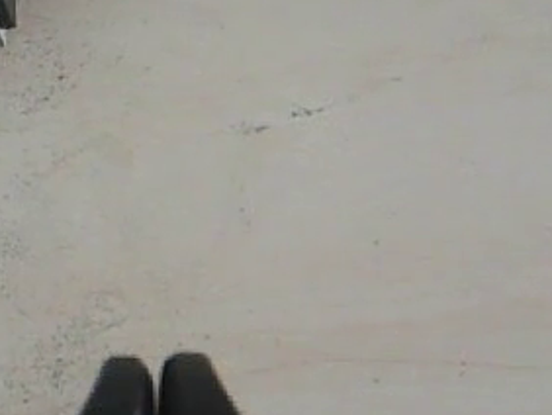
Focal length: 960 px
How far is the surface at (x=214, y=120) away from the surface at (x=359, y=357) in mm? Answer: around 79 millimeters
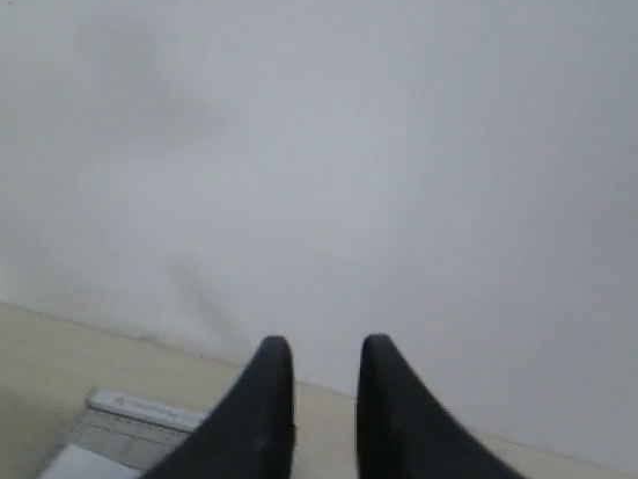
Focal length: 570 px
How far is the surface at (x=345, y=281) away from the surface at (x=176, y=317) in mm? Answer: around 208 millimeters
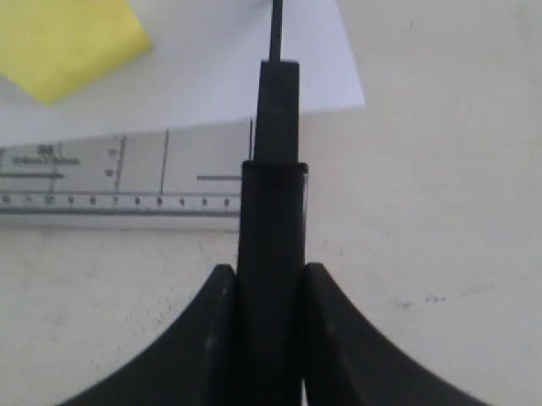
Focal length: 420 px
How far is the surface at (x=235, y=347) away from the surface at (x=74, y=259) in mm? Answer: around 170 millimeters
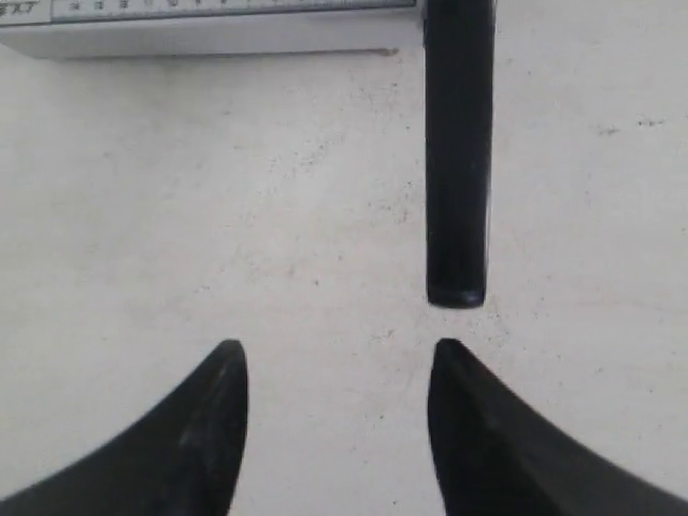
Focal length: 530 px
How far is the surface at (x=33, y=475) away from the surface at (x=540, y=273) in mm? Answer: around 250 millimeters
